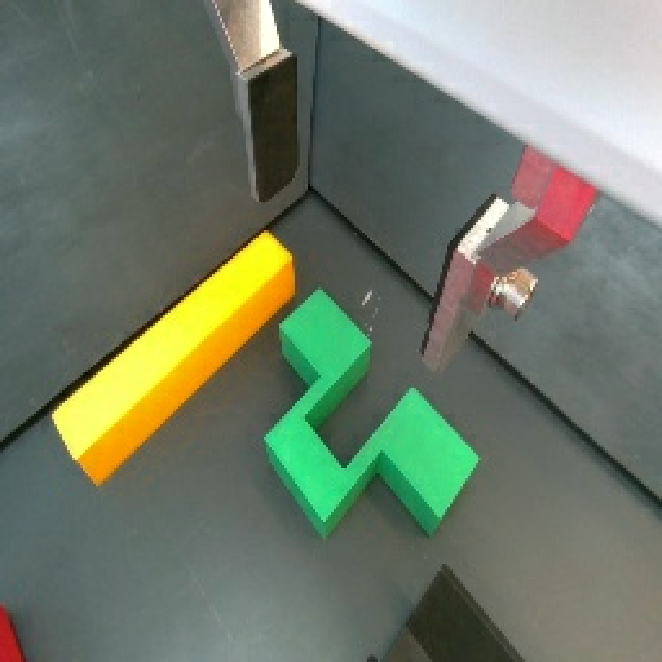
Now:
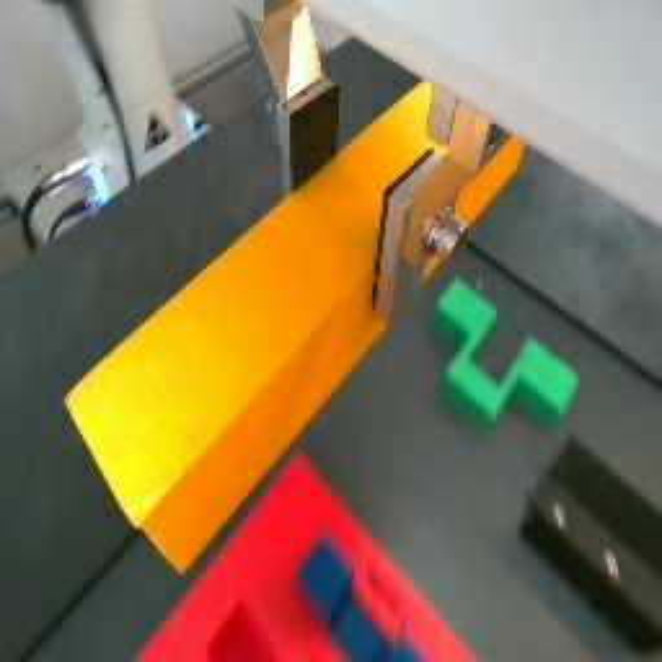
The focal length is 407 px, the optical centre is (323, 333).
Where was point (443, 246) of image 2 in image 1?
moved
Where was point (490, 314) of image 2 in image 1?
[355, 351]
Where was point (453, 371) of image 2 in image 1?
[276, 441]
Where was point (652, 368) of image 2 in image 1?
[609, 443]
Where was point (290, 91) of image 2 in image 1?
moved
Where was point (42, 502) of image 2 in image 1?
out of view
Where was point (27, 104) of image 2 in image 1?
out of view
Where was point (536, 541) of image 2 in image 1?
out of view
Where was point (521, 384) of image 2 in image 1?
[387, 466]
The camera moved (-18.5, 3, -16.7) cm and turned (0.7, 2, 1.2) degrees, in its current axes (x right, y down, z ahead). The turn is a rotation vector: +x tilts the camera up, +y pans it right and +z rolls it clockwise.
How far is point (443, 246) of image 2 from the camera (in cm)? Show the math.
In image 1: it moved, so can't triangulate
Depth ≈ 12.0 cm
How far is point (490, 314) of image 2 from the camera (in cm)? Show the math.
In image 1: (355, 351)
Lens distortion: small
Without the rotation = (355, 351) rotated by (-0.7, -2, -1.2) degrees = (341, 355)
Parallax in x = 341 - 490 = -149 px
Pixels from centre = 341 - 323 = 18 px
Depth = (focal length · move right - pixels from centre · move ahead) / parallax = (407 · (-18.5) - 18 · (-16.7)) / (-149) = (-7529.5 - (-300.6)) / (-149) = -7228.9 / (-149) = 48.5 cm
